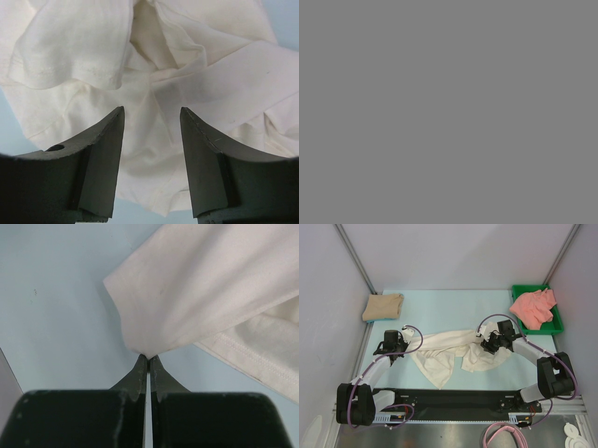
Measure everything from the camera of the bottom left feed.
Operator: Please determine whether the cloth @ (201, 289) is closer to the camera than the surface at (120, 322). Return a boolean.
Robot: True
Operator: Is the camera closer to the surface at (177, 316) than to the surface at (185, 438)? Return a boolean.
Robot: False
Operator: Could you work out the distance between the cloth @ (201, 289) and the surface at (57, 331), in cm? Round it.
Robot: 18
